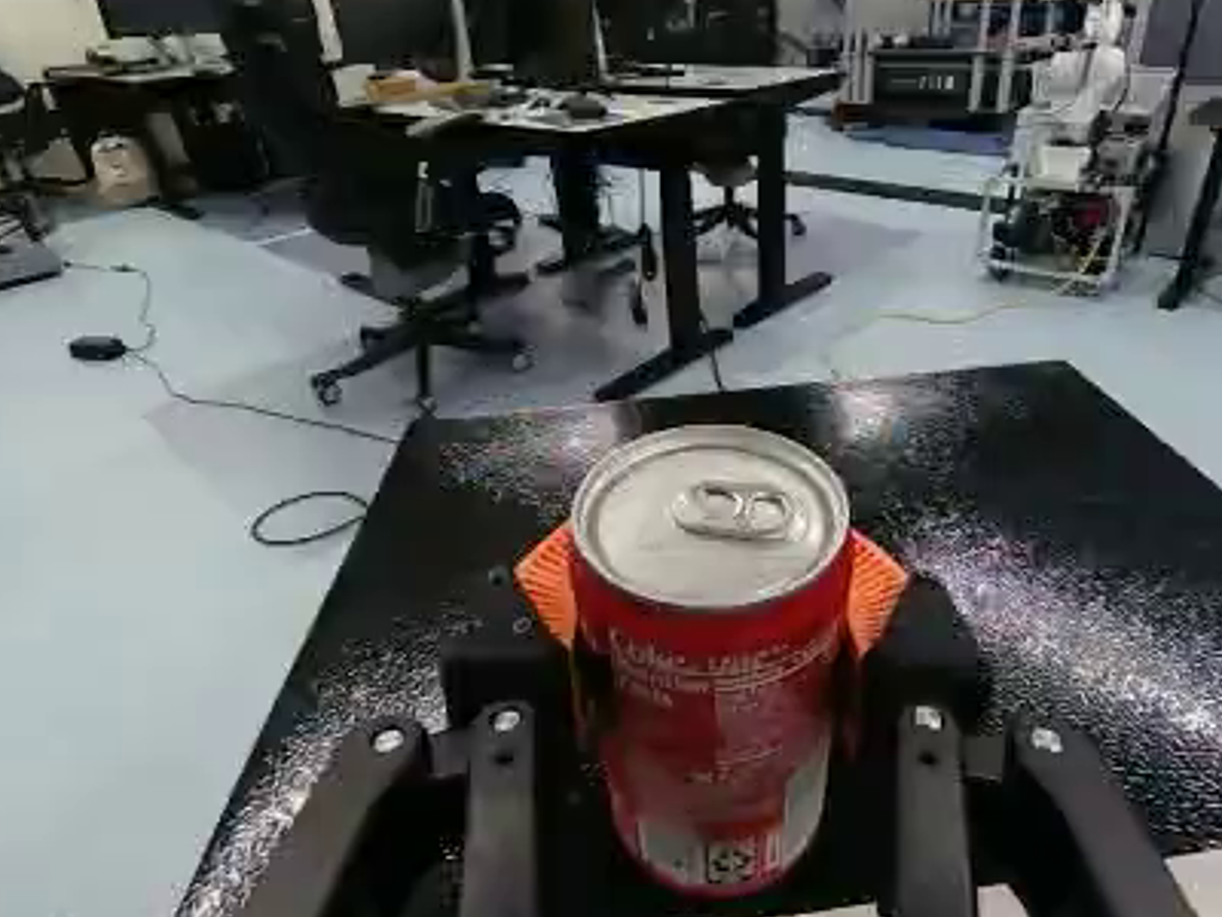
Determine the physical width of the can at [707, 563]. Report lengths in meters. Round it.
That'd be about 0.04 m.

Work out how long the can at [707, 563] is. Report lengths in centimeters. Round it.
It's about 11 cm long.

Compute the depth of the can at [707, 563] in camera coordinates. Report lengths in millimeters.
Approximately 135 mm.

